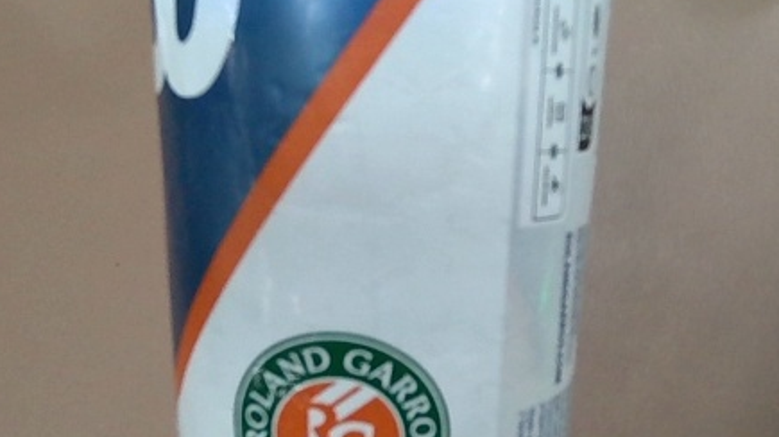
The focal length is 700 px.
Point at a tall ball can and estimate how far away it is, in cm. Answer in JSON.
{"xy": [382, 8], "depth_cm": 7.7}
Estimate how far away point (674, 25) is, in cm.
36.0
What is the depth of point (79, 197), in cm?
30.4
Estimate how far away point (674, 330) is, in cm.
29.8
